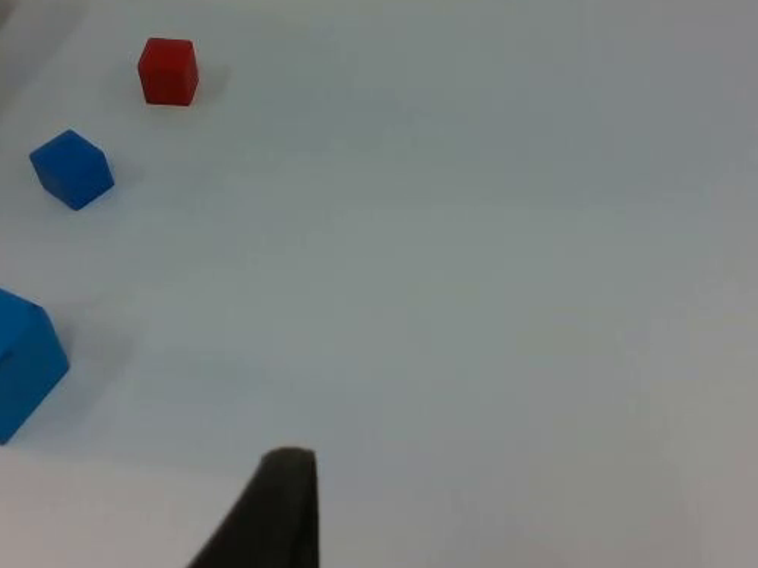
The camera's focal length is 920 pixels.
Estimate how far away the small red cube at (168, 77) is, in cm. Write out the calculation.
Real span ≈ 3.9 cm
Opposite edges: (168, 40), (168, 104)
Span in pixels = 104 - 40 = 64 px
Depth = focal length × real span / span in pixels = 920 × 3.9 / 64 = 56.1 cm
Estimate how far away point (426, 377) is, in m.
0.458
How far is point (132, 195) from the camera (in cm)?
54.0
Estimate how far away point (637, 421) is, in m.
0.441
